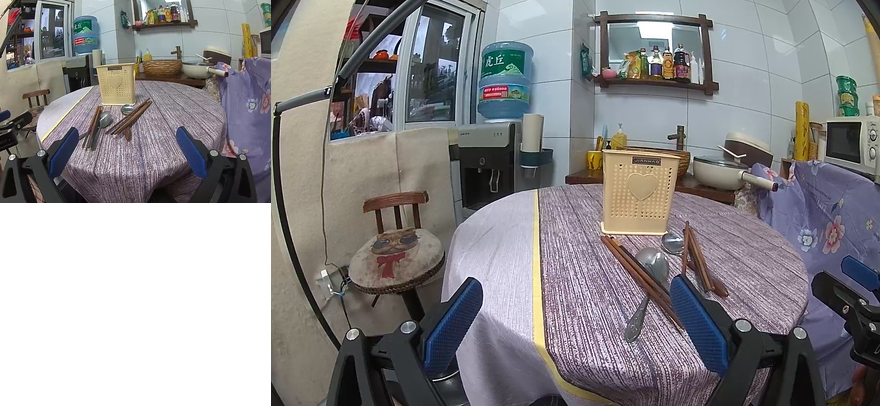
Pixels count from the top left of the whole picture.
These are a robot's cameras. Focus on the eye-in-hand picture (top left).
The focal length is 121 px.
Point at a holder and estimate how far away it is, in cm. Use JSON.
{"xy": [116, 87], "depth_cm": 44.3}
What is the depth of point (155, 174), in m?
0.162
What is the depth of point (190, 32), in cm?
108.3
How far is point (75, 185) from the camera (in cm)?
18.8
